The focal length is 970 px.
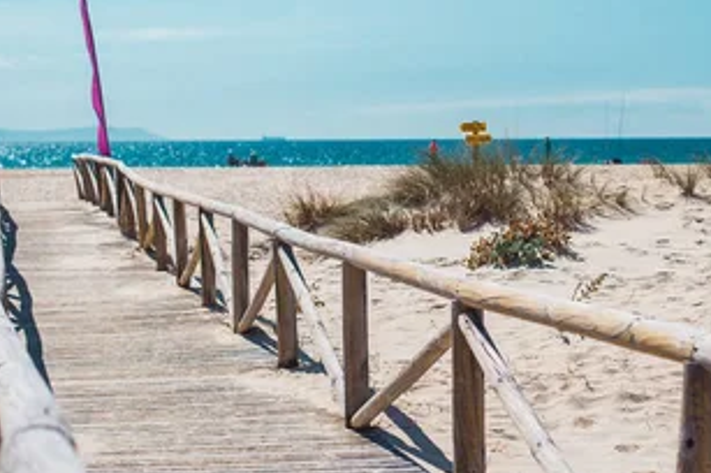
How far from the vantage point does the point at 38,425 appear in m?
1.85

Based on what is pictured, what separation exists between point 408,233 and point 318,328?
576 centimetres

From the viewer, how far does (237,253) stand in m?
7.34

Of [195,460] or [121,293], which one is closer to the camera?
[195,460]

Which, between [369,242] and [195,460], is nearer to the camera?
[195,460]

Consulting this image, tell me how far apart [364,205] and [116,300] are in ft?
13.7

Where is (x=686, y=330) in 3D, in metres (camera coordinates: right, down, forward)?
(0.93, 0.27, 2.65)

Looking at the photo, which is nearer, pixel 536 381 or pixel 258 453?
pixel 258 453

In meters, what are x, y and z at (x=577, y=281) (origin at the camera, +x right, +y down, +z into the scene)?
(2.00, 0.41, 8.61)

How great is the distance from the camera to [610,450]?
4.89m

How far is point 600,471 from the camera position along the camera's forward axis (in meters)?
4.62

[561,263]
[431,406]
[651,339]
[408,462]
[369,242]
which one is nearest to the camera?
[651,339]

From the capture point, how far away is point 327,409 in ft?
18.1

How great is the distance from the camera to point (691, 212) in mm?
10706

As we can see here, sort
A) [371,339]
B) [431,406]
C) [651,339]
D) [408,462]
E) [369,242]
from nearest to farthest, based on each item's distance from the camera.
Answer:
[651,339]
[408,462]
[431,406]
[371,339]
[369,242]

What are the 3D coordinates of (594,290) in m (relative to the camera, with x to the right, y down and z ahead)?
(2.05, 0.48, 8.22)

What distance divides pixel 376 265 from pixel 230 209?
9.05ft

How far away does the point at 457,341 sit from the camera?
12.8 ft

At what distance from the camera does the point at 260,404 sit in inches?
222

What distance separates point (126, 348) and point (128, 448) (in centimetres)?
234

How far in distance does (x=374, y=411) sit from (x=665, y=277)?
4.55 m

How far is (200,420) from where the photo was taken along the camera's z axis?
536cm

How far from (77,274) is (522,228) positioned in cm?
461
